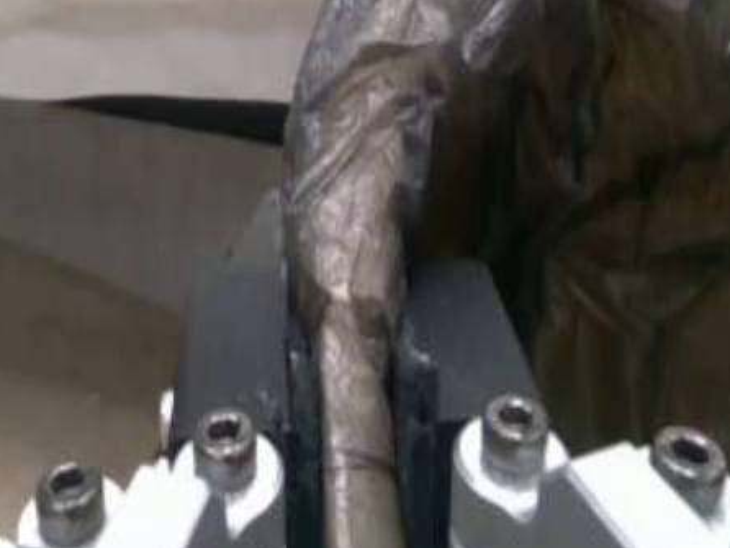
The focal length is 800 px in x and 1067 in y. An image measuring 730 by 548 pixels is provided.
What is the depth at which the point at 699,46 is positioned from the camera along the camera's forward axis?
0.16 meters

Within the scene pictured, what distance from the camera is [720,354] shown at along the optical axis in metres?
0.19

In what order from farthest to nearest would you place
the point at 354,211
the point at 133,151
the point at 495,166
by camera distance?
the point at 133,151
the point at 495,166
the point at 354,211

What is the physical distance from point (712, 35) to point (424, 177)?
68mm

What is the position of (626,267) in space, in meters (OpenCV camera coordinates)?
(0.056, -0.001, 0.183)

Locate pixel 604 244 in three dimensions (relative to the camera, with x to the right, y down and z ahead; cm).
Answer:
(5.1, -0.5, 18.1)

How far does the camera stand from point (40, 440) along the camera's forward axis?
567mm

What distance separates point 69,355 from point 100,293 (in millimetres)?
57

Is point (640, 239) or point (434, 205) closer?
point (434, 205)

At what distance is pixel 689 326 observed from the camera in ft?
0.62

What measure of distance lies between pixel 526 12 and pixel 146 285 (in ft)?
1.78

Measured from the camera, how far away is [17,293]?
2.098 feet

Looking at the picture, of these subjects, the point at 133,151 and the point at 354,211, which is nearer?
the point at 354,211

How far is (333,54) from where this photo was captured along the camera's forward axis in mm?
134

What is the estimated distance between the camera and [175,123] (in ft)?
1.78

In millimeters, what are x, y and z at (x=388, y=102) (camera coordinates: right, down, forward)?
(3, -21, 129)

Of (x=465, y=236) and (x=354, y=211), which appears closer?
(x=354, y=211)

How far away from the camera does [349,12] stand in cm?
13.7

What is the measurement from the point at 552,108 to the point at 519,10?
0.02m

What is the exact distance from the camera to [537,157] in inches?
6.46

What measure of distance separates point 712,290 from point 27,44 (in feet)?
1.05

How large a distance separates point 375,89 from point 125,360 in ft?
1.76

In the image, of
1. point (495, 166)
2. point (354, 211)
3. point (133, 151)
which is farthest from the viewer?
point (133, 151)
